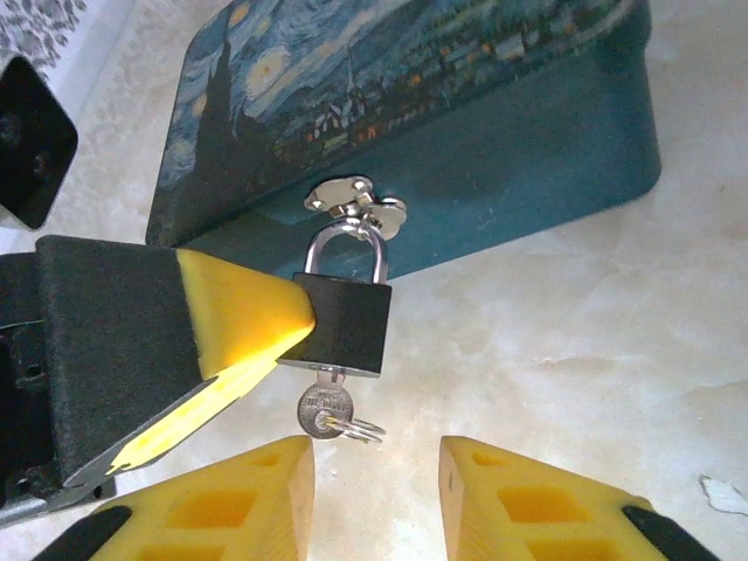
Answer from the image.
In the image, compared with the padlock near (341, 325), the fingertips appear lower.
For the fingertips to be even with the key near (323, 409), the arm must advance 3.5cm.
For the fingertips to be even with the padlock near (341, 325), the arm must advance 4.9cm.
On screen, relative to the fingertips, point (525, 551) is lower.
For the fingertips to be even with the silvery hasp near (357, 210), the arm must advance 7.0cm.
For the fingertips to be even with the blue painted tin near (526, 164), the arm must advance 6.3cm.
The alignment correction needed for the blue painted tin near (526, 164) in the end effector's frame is 4.3cm to the right and 4.7cm up.
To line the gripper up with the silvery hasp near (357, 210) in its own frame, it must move 3.1cm up.
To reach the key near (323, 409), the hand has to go left.
